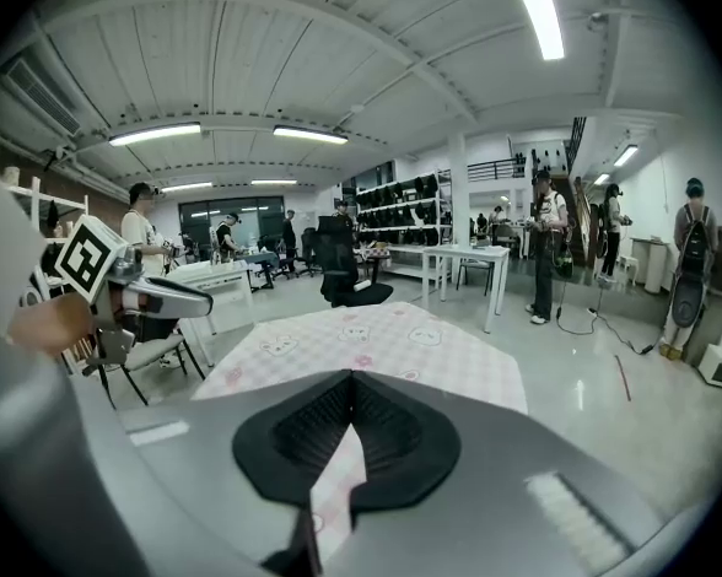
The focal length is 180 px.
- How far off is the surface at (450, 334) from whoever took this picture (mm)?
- Around 429 millimetres
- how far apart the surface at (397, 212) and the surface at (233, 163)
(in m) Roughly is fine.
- Around 3.72 metres
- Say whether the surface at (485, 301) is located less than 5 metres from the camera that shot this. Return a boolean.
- True
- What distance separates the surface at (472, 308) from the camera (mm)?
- Around 2055 millimetres
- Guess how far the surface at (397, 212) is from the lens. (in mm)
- Around 3148 millimetres
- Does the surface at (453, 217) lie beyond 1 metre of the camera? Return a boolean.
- True
